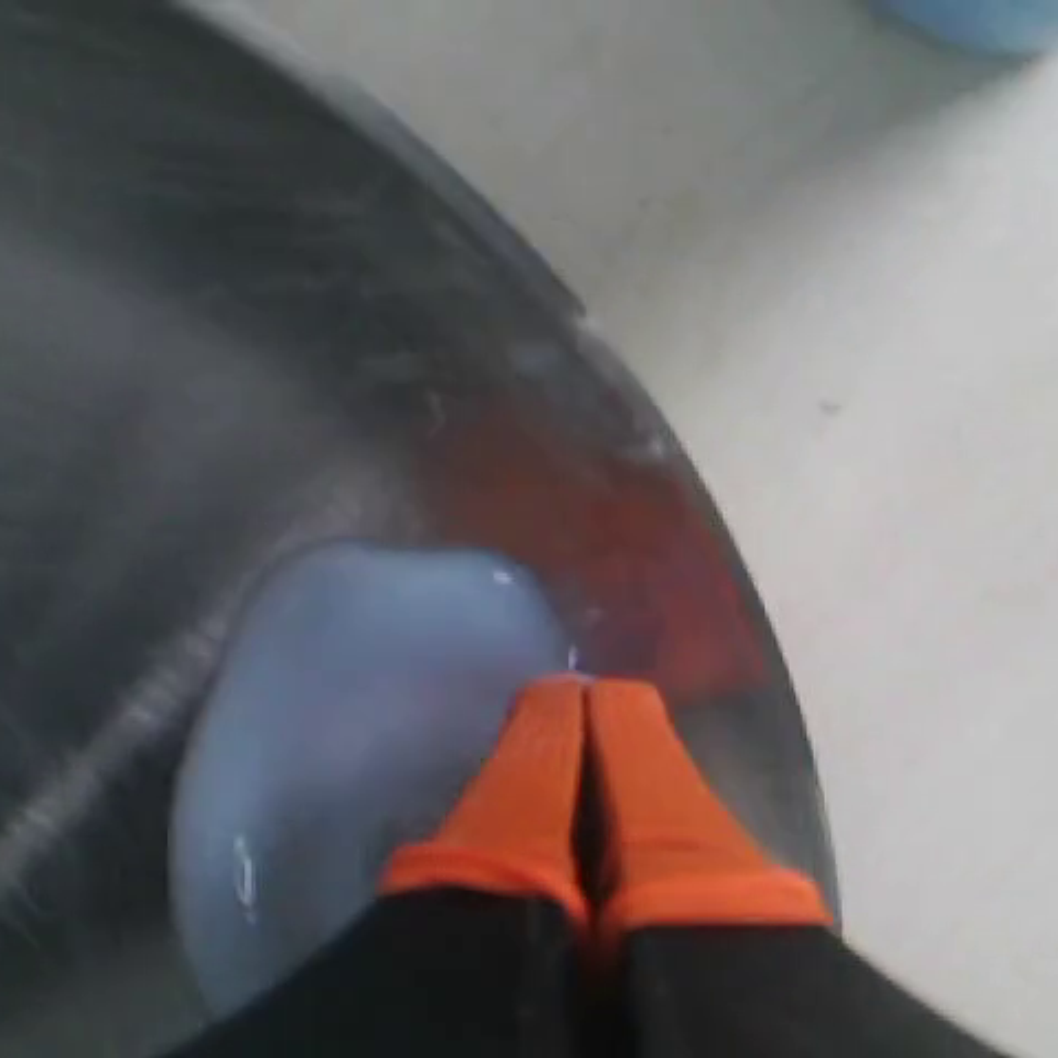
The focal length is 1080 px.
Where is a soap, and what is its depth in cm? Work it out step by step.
Position in the image: (378, 662)
Edge pixels: (174, 918), (475, 552)
Size in pixels = √((475 − 174)² + (918 − 552)²) = 474 px
True size ≈ 5.1 cm
Distance = focal length × true size ÷ size in pixels = 1080 × 5.1 ÷ 474 = 11.6 cm
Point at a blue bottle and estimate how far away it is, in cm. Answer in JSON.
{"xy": [1023, 34], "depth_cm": 14.0}
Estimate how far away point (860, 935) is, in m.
0.164
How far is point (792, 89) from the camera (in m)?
0.144
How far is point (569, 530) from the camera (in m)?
0.128
